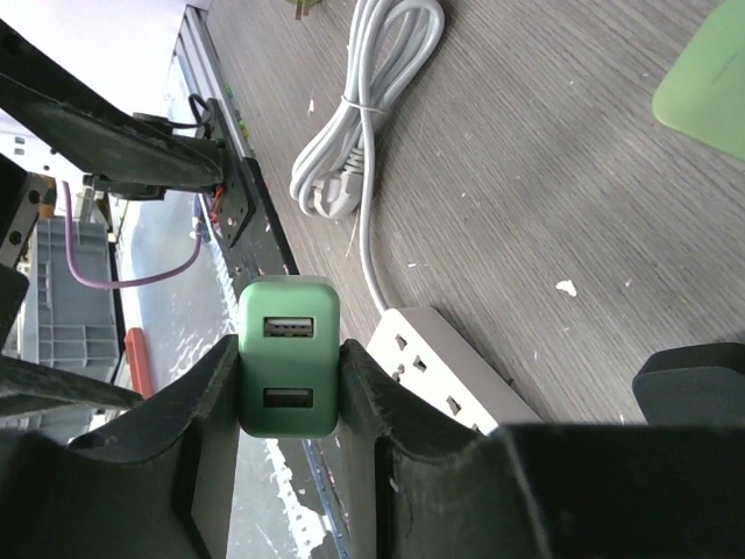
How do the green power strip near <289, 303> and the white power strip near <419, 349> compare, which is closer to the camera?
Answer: the green power strip
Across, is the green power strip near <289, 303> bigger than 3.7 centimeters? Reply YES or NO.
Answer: NO
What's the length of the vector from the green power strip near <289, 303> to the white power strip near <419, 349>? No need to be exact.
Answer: about 17 centimeters
